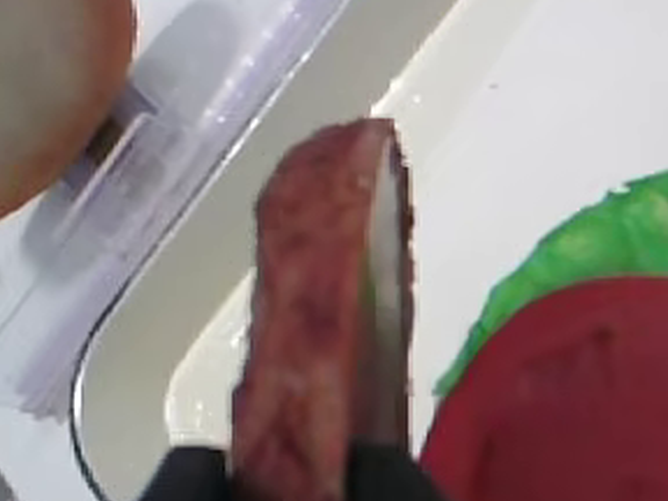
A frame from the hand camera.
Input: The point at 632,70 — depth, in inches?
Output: Estimated at 9.6in.
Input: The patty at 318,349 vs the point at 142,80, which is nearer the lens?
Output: The patty at 318,349, it seems.
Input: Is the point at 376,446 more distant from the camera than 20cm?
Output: no
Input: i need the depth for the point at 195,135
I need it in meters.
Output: Around 0.297m.
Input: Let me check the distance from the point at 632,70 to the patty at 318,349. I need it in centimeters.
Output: It's about 15.7cm.
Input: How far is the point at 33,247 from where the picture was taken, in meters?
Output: Somewhere near 0.321m.
